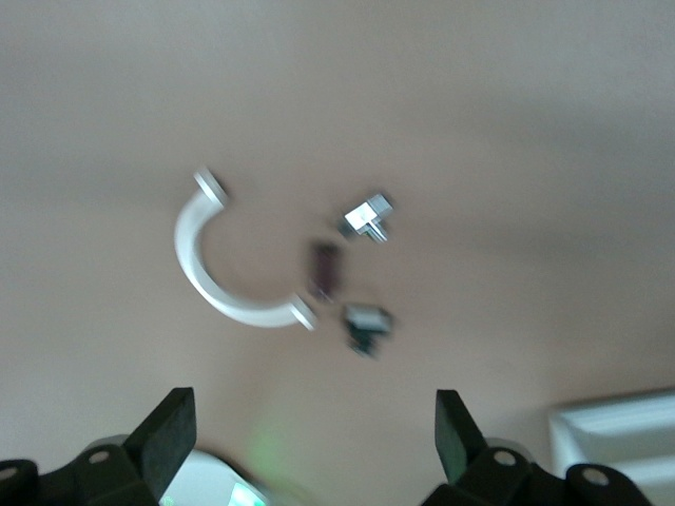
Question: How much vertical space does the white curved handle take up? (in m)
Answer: 0.020

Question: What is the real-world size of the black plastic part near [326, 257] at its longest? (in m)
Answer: 0.068

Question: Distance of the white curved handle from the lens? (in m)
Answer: 0.422

